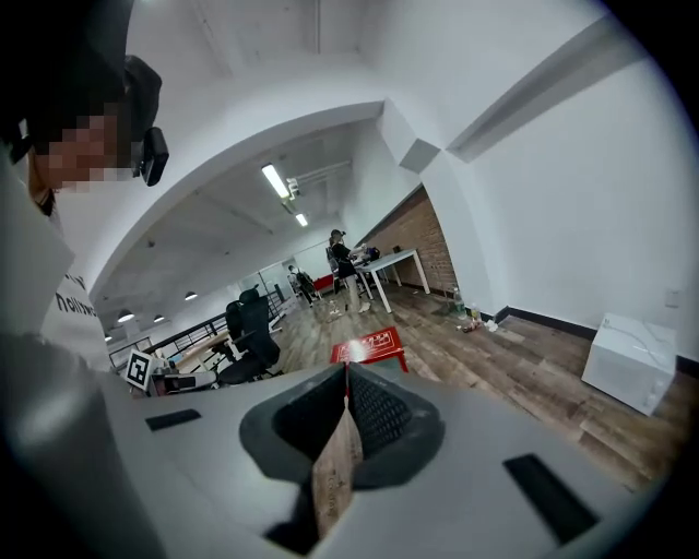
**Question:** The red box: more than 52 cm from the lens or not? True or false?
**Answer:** true

